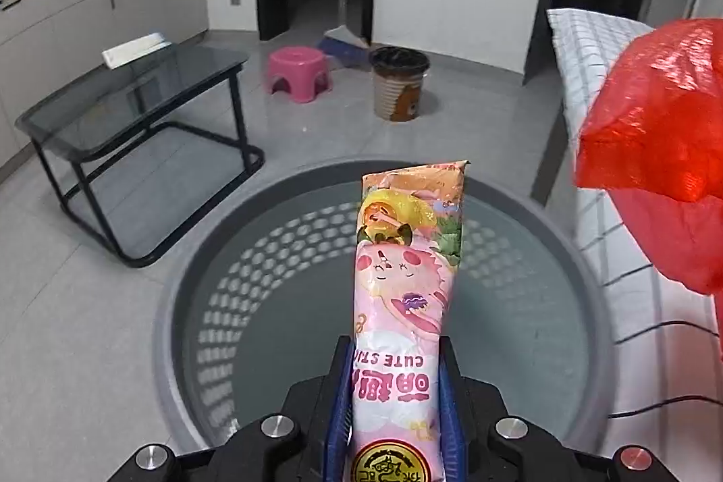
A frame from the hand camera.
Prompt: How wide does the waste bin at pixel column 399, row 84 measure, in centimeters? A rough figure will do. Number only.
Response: 21

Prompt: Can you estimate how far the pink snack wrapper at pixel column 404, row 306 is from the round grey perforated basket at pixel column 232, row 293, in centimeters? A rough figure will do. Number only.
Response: 20

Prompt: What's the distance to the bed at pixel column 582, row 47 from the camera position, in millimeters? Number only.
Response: 534

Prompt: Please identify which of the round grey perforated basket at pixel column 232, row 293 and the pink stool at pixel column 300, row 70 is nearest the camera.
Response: round grey perforated basket

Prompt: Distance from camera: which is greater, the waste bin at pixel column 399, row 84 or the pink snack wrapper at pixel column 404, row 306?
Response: waste bin

